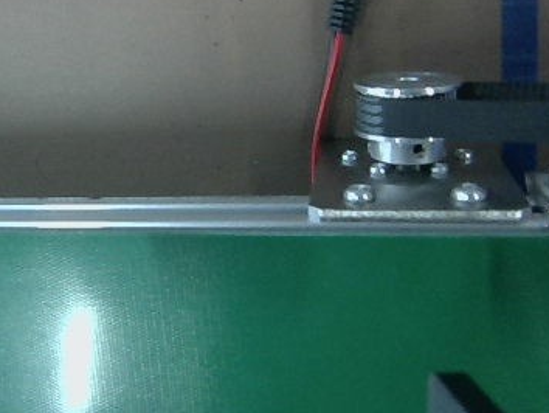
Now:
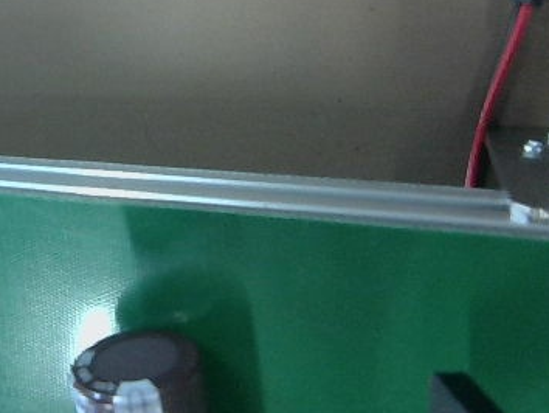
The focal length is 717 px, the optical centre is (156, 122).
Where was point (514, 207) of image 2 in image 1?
[310, 209]
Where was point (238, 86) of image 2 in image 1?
[111, 119]
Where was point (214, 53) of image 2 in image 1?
[88, 92]
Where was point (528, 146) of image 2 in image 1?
[345, 156]
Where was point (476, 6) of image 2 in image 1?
[302, 37]
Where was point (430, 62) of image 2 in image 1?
[270, 87]
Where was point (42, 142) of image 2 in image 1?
out of view
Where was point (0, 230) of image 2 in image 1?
out of view
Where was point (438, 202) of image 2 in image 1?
[253, 210]
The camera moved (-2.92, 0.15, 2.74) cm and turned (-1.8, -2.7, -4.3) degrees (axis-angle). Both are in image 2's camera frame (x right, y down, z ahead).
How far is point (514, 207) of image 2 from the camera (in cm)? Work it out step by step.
In image 1: (310, 209)
Lens distortion: small
With the camera's turn undone = (310, 209) rotated by (1.8, 2.7, 4.3) degrees = (339, 200)
Parallax in x = 339 − 514 = -175 px
Pixels from centre = 339 − 156 = 183 px
Depth = (focal length × move right − pixels from centre × move ahead) ÷ parallax = (717 × (-2.92) − 183 × 2.74) ÷ (-175) = (-2093.64 − 501.42) ÷ (-175) = -2595.06 ÷ (-175) = 14.8 cm
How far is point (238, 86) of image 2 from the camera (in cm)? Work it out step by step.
In image 1: (111, 119)
Lens distortion: small
With the camera's turn undone = (111, 119) rotated by (1.8, 2.7, 4.3) degrees = (146, 94)
Parallax in x = 146 − 238 = -92 px
Pixels from centre = 146 − 156 = -10 px
Depth = (focal length × move right − pixels from centre × move ahead) ÷ parallax = (717 × (-2.92) − (-10) × 2.74) ÷ (-92) = (-2093.64 − (-27.4)) ÷ (-92) = -2066.24 ÷ (-92) = 22.5 cm
